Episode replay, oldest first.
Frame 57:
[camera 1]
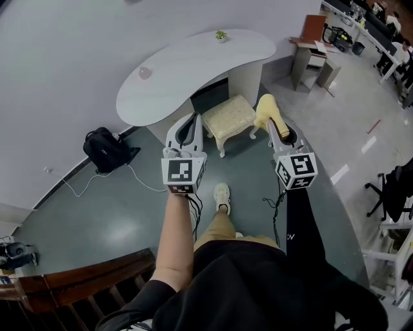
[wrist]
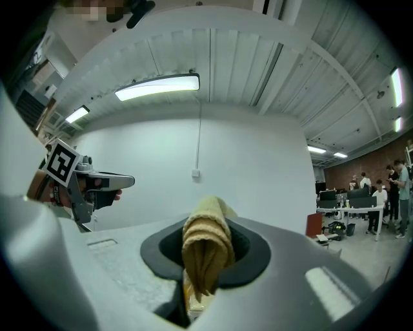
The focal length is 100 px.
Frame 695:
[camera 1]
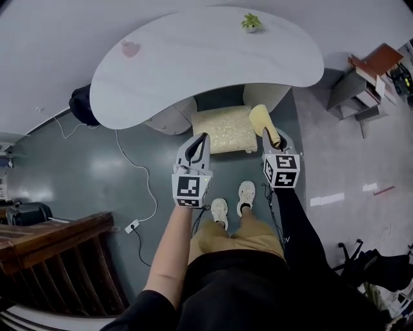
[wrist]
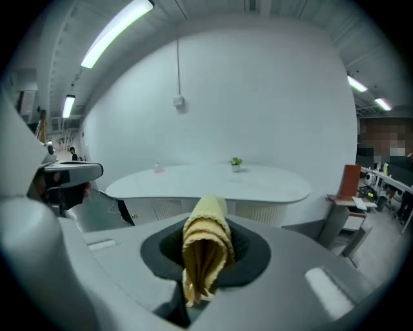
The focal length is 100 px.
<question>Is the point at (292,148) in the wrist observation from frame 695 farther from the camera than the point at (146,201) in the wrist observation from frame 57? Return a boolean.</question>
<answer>false</answer>
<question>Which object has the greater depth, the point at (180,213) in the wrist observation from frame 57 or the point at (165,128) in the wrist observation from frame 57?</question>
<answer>the point at (165,128) in the wrist observation from frame 57</answer>
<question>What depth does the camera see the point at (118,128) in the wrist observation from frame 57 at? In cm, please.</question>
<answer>roughly 139.3 cm</answer>
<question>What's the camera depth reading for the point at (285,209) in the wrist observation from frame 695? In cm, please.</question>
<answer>roughly 33.1 cm</answer>
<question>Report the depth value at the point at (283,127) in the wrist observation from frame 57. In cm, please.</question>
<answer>roughly 134.9 cm</answer>
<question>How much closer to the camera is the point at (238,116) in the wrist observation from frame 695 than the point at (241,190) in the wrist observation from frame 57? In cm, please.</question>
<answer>43.4 cm</answer>
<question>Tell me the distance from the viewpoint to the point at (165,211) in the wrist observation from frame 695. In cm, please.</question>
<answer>roughly 52.5 cm</answer>
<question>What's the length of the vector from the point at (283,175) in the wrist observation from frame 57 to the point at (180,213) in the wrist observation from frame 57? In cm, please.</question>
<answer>roughly 143.7 cm</answer>
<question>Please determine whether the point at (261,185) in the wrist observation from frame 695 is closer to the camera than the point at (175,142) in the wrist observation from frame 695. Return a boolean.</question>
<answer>true</answer>
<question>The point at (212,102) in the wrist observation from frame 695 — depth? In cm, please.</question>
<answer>roughly 69.6 cm</answer>
